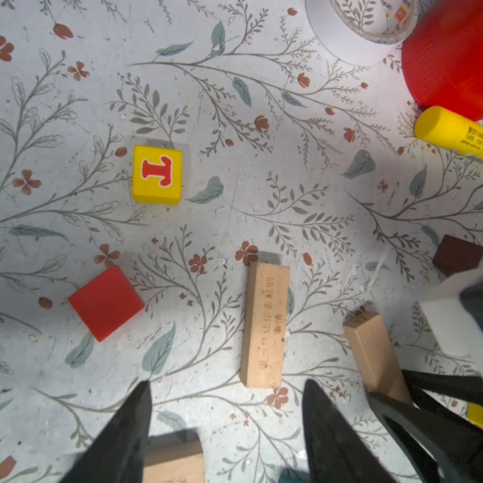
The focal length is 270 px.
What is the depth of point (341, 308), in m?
0.21
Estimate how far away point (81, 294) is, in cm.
15.4
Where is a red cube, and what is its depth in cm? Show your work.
Location: (106, 302)
Endpoints: (91, 281), (122, 324)
Apparent size = sqrt((122 - 91)^2 + (324 - 281)^2) = 53 px
True size: about 2.9 cm
Depth = focal length * true size / apparent size = 270 * 2.9 / 53 = 14.8 cm
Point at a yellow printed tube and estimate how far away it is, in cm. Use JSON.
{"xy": [444, 128], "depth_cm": 22.3}
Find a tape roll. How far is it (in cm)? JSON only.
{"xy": [380, 27], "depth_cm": 24.6}
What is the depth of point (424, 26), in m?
0.23
